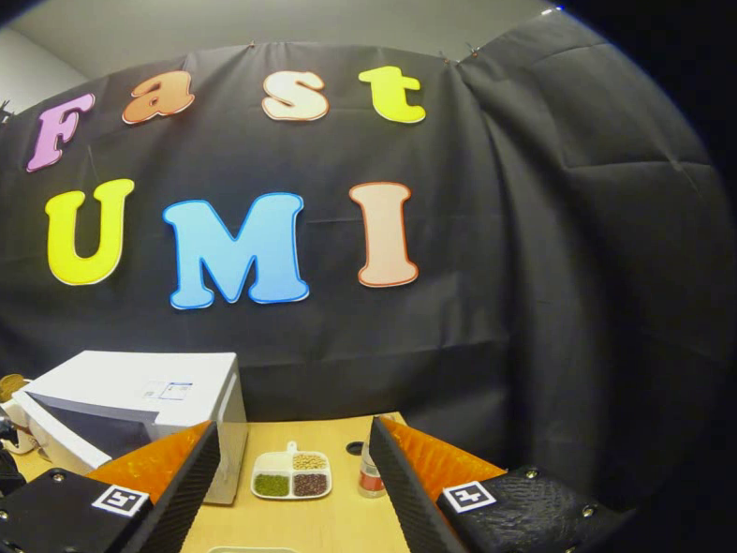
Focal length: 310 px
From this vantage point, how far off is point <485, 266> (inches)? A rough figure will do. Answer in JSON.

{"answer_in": 31}

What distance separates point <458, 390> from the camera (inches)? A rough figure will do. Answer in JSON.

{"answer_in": 30}

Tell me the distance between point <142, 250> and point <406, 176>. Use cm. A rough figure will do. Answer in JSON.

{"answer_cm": 70}

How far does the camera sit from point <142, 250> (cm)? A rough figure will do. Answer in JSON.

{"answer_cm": 56}

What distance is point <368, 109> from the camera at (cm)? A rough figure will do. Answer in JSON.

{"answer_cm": 73}

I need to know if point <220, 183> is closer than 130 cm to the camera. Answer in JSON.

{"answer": true}

